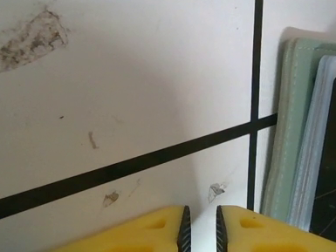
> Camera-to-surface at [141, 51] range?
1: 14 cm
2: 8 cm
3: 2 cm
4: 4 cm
2
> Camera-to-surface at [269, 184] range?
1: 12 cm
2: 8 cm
1
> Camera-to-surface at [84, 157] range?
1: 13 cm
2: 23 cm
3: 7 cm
3
